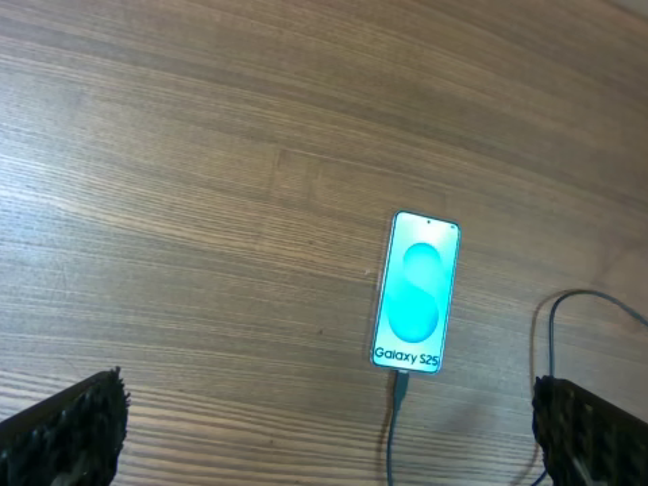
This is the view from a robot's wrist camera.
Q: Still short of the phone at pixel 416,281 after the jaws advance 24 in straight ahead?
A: no
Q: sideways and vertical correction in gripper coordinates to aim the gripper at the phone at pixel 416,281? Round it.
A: right by 0.07 m, down by 0.14 m
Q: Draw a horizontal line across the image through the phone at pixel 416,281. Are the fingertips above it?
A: no
